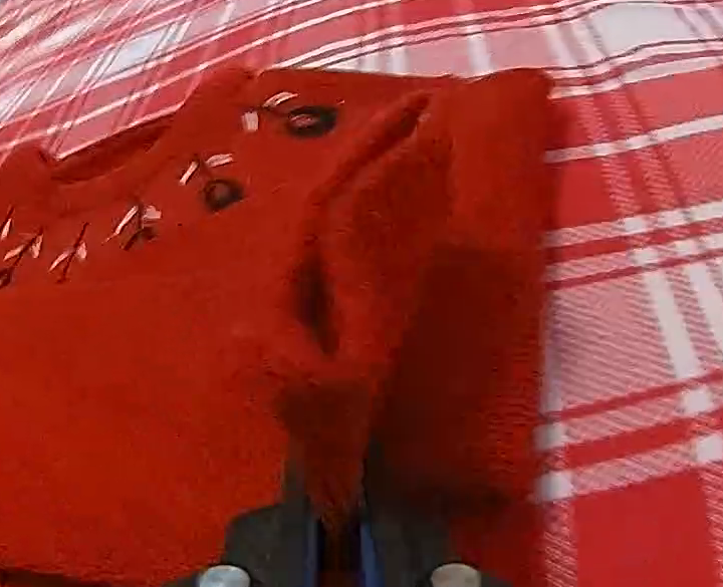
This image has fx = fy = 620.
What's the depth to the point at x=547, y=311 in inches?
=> Approximately 6.5 inches
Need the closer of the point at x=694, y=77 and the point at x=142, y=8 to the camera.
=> The point at x=694, y=77
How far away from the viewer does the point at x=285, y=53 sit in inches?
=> Approximately 12.7 inches
